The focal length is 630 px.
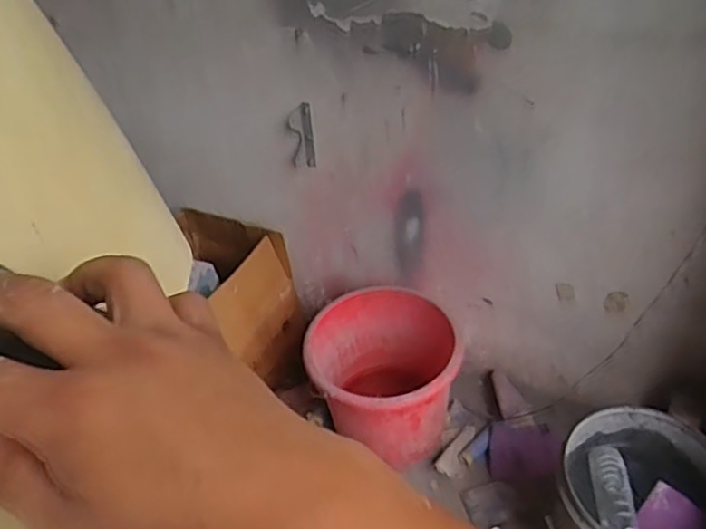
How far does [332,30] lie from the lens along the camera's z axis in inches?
53.27

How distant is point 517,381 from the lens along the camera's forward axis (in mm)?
1751

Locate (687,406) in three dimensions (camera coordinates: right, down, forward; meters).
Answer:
(0.805, 0.341, 1.486)

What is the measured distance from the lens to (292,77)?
1457mm

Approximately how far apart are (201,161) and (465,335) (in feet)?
2.814

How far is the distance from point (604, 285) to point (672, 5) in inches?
25.66

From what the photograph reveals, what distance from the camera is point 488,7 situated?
118.0 centimetres

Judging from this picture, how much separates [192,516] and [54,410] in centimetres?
5.4

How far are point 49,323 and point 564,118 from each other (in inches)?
47.33

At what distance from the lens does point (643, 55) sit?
1134 mm

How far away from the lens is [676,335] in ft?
4.662

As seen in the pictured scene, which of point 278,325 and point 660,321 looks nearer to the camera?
point 660,321

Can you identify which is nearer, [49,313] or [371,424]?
[49,313]

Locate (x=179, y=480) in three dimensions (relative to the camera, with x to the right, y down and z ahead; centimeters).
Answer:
(-5.4, 6.7, 20.0)

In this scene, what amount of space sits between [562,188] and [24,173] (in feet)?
3.888

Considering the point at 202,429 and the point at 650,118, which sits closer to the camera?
the point at 202,429

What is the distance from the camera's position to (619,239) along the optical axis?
4.579 ft

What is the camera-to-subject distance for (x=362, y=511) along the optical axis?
212 millimetres

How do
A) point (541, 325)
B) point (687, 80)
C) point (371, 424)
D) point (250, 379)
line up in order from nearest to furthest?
point (250, 379), point (687, 80), point (371, 424), point (541, 325)

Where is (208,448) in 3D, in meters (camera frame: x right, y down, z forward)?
(-0.046, 0.059, 0.204)

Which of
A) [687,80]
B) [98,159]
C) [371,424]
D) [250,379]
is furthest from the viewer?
[371,424]

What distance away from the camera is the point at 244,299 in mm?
1620

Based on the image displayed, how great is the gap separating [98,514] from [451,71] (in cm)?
122.0
